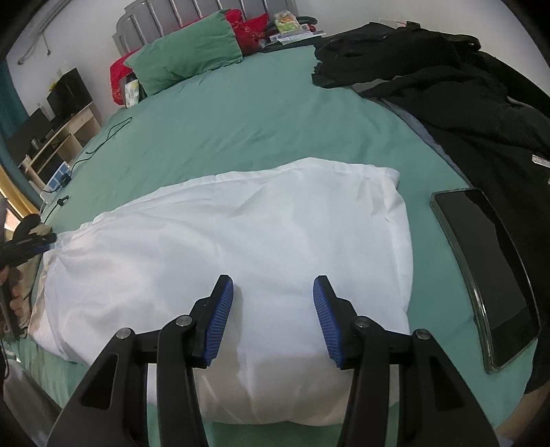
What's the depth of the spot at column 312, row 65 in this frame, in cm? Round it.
approx. 49 centimetres
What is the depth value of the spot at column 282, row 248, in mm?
approx. 145 millimetres
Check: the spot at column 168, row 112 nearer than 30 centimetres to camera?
nope
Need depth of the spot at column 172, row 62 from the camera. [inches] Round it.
approx. 31 inches
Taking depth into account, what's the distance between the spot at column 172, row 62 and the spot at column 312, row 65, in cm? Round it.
approx. 82 centimetres
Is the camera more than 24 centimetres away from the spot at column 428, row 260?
nope
